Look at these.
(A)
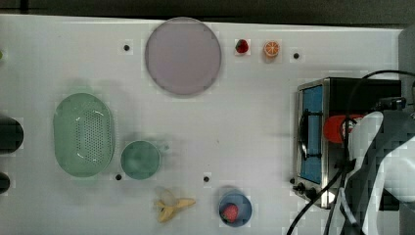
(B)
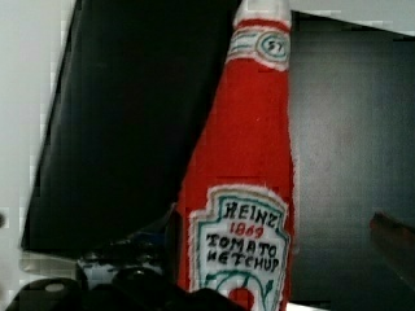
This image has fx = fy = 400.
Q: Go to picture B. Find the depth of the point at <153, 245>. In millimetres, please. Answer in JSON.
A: {"answer_mm": 123}
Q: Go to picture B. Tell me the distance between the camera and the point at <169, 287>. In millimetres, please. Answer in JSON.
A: {"answer_mm": 98}
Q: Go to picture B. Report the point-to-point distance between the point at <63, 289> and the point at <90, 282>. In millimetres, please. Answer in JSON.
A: {"answer_mm": 10}
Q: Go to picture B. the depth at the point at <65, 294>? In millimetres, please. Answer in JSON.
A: {"answer_mm": 92}
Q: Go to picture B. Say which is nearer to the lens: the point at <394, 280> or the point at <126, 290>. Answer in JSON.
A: {"answer": "point at <126, 290>"}
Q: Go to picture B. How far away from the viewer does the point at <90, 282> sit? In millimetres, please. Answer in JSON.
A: {"answer_mm": 103}
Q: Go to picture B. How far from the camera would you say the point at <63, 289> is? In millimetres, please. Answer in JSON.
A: {"answer_mm": 93}
